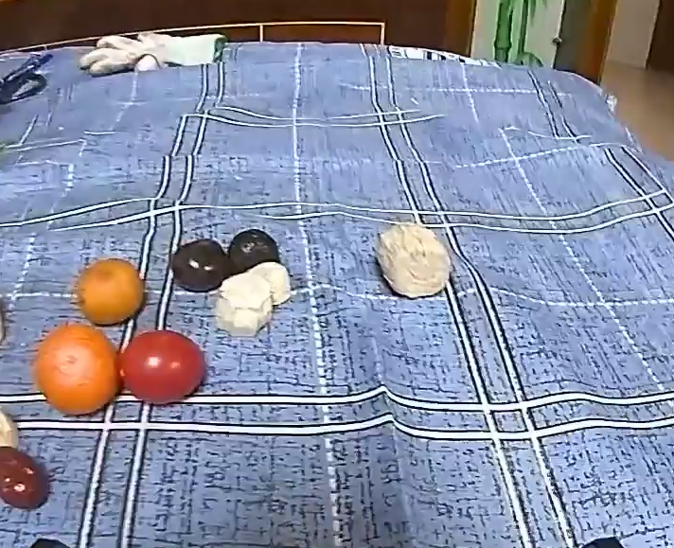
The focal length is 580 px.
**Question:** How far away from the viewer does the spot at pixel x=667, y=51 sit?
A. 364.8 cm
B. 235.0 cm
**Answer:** A

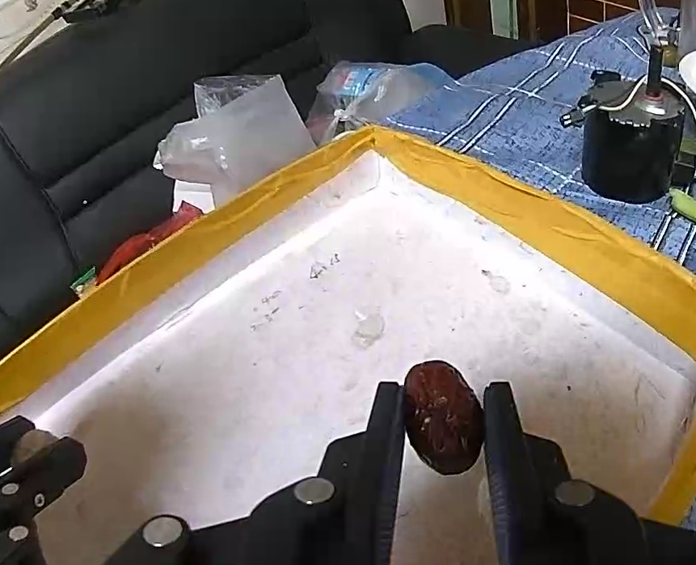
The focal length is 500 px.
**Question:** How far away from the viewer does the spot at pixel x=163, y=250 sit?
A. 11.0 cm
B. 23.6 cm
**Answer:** B

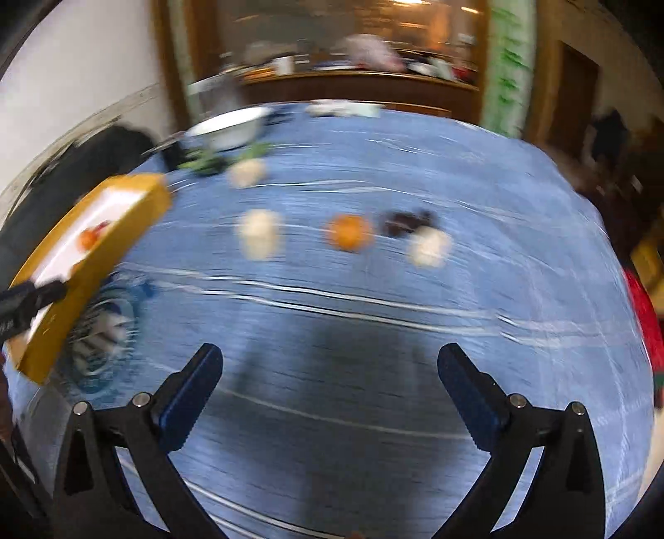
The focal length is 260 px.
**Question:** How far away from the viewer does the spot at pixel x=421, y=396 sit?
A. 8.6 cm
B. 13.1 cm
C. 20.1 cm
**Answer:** B

